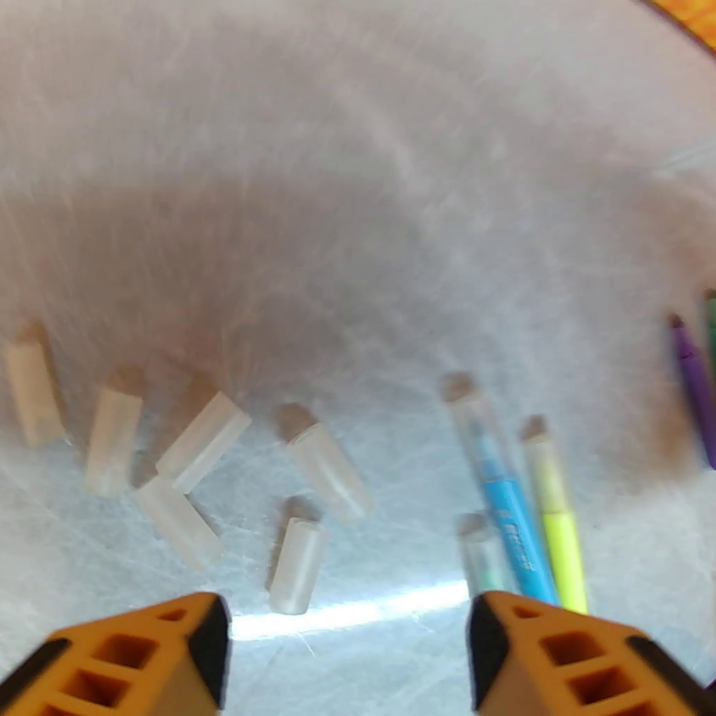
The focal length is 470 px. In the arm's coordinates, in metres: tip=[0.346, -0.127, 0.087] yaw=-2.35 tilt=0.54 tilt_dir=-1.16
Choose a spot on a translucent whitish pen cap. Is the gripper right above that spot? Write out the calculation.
Translucent whitish pen cap: at (301, 558)
Spot straight below the gripper: (265, 505)
Gap right in the picture ≈ 0.013 m
Gap up in the picture ≈ -0.022 m
Picture right, in the arm's axes = (cos(yaw), sin(yaw)) = (cos(-2.35), sin(-2.35)) = (-0.703, -0.711)
Picture up, in the arm's axes = (-sin(yaw), cos(yaw)) = (0.711, -0.703)
Move = gap right * picture right + gap up * picture up = 0.013 * (-0.703, -0.711) + (-0.022) * (0.711, -0.703) = (-0.025, 0.006) m
New position = tip + move = (0.346, -0.127) + (-0.025, 0.006) = (0.321, -0.121) m
Distance to move = sqrt((-0.025)^2 + 0.006^2) = 0.026 m
Lined up (within 0.02 m)? 0.026 >= 0.02, so no
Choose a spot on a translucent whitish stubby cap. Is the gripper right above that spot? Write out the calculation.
Translucent whitish stubby cap: at (322, 461)
Spot straight below the gripper: (265, 505)
Gap right in the picture ≈ 0.022 m
Gap up in the picture ≈ 0.016 m
Picture right, in the arm's axes = (cos(yaw), sin(yaw)) = (cos(-2.35), sin(-2.35)) = (-0.703, -0.711)
Picture up, in the arm's axes = (-sin(yaw), cos(yaw)) = (0.711, -0.703)
Move = gap right * picture right + gap up * picture up = 0.022 * (-0.703, -0.711) + 0.016 * (0.711, -0.703) = (-0.004, -0.027) m
New position = tip + move = (0.346, -0.127) + (-0.004, -0.027) = (0.342, -0.154) m
Distance to move = sqrt((-0.004)^2 + (-0.027)^2) = 0.027 m
Lined up (within 0.02 m)? 0.027 >= 0.02, so no
